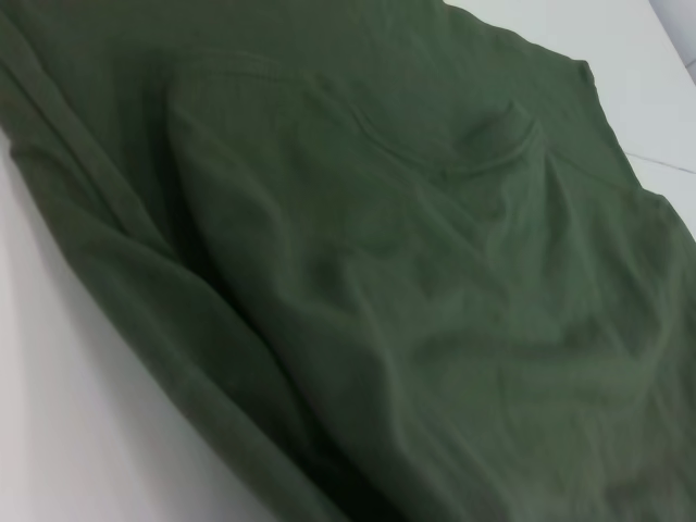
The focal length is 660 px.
The shirt at 413,282 lies at roughly 32.8 centimeters from the camera.
The depth of point 147,260 is 24.2 centimeters.
Taking depth into account, the shirt at 413,282 and point 204,268 are 11.3 centimeters apart.
